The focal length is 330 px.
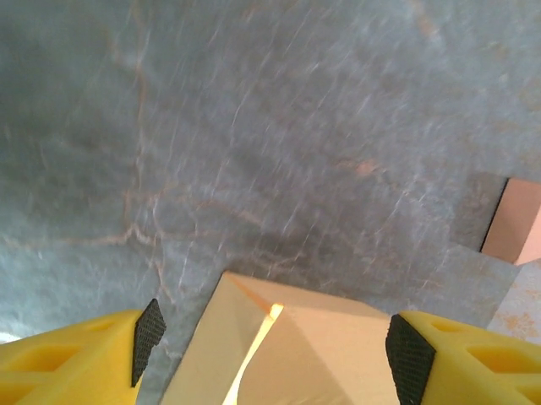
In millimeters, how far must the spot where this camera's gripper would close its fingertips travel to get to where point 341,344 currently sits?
68

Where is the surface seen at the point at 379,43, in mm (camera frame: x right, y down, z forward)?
(66, -94, 195)

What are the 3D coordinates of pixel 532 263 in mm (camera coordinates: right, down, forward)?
(545, 124, 676)

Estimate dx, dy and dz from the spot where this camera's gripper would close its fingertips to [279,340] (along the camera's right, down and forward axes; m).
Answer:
(0.004, 0.022, 0.044)

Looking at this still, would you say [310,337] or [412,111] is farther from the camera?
[412,111]

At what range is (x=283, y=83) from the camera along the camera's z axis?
0.533 feet

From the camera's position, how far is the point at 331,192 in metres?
0.21

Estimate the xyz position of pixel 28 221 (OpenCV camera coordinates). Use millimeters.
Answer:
(-83, 6, 115)

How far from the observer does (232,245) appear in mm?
174

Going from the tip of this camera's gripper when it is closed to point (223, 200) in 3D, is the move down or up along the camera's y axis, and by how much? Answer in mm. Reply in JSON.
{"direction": "up", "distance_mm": 36}

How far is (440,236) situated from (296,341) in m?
0.27

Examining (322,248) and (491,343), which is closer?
(491,343)

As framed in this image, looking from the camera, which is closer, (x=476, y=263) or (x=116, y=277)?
(x=116, y=277)

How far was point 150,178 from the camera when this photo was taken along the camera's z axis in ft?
0.45

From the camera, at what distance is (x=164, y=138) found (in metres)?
0.14

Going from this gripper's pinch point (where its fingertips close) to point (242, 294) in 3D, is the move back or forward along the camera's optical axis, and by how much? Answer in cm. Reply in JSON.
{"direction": "forward", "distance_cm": 6.3}

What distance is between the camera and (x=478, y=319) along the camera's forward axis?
54.2 cm

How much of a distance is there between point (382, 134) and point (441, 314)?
305mm

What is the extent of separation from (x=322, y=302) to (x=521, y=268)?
24.69 inches

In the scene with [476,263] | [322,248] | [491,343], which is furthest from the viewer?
[476,263]

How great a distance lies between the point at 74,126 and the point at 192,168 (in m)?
0.05

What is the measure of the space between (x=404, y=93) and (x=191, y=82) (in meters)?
0.16

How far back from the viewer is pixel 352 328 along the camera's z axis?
0.17 m

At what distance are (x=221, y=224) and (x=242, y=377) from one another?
70 mm

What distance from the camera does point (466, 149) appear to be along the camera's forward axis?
0.31 m

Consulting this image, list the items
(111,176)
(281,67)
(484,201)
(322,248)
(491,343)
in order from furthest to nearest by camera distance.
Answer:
(484,201) → (322,248) → (281,67) → (111,176) → (491,343)

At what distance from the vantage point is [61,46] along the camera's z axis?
105mm
